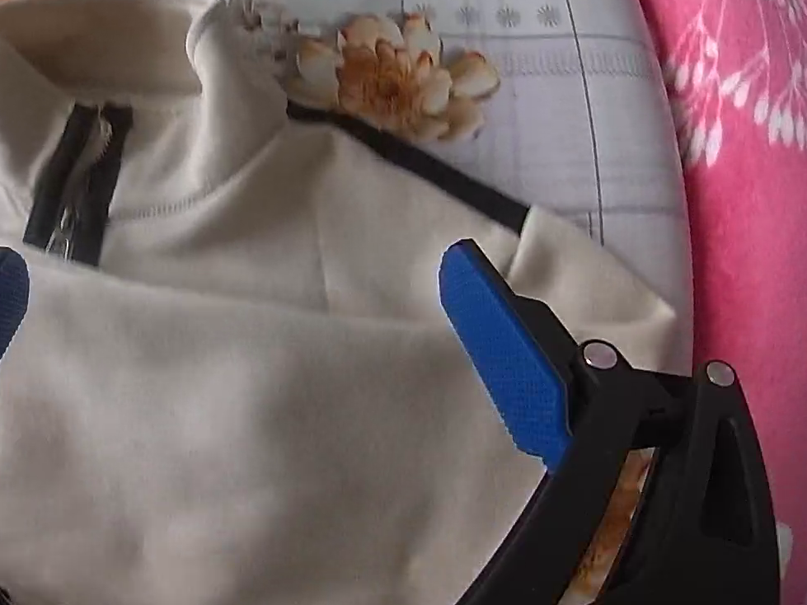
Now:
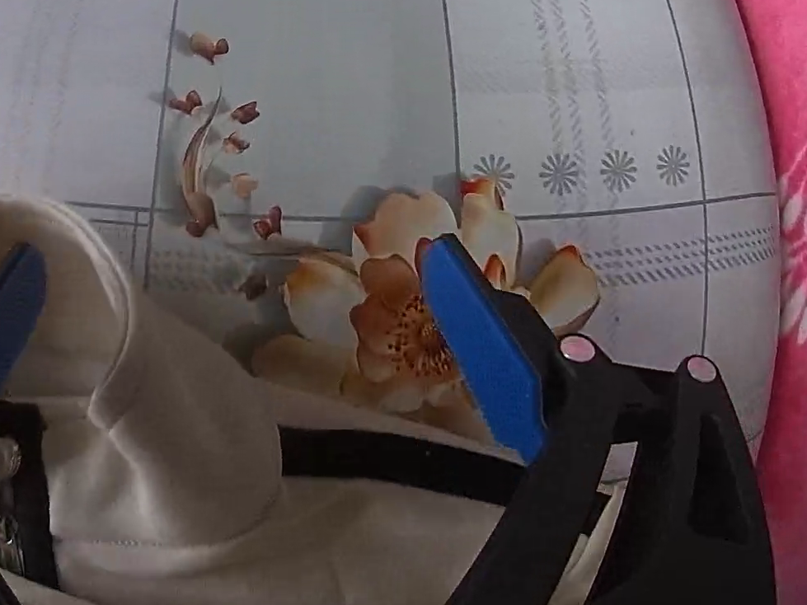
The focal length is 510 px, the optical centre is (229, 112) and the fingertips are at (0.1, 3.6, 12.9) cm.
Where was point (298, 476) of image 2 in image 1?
[296, 119]
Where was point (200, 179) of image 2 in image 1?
[254, 5]
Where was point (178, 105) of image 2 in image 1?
out of view
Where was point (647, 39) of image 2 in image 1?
out of view
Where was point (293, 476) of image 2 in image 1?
[293, 118]
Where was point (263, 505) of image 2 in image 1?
[273, 132]
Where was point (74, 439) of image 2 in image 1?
[151, 129]
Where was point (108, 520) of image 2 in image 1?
[161, 189]
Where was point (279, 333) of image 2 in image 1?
[291, 77]
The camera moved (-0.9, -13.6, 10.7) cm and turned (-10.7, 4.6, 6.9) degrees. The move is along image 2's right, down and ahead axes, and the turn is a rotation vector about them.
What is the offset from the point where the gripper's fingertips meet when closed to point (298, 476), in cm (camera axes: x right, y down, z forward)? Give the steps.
Match in image 1: (296, 119)
Lens distortion: too large to triangulate
Estimated depth ~ 11.2 cm
Right of the camera ~ 1.9 cm
Down from the camera ~ 9.9 cm
Offset = (right, down, depth) - fingertips = (1.9, 9.9, 11.2) - (0.1, 3.6, 12.9) = (1.8, 6.3, -1.7) cm
Would closing now pinch that exact spot? no
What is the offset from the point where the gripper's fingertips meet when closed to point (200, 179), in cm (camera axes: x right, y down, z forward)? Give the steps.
Match in image 1: (254, 5)
Lens distortion: small
Without the rotation = (254, 5) rotated by (10.7, -4.6, -6.9) degrees = (193, -100)
Shift in y = -100 - 179 = -279 px
Pixels from centre = -100 - 112 = -212 px
Depth = (focal length * move down - pixels from centre * move ahead) / shift = (510 * (-13.6) - (-212) * 10.7) / (-279) = (-6936 - (-2268.4)) / (-279) = -4667.6 / (-279) = 16.7 cm
Right of the camera = (x - centre x) * depth / focal length = (200 - 229) * 16.7 / 510 = -0.9 cm
Down from the camera = (y - centre y) * depth / focal length = (179 - 112) * 16.7 / 510 = 2.2 cm
Offset = (right, down, depth) - fingertips = (-0.9, 2.2, 16.7) - (0.1, 3.6, 12.9) = (-1.0, -1.4, 3.8) cm
Would closing now pinch that exact spot? no
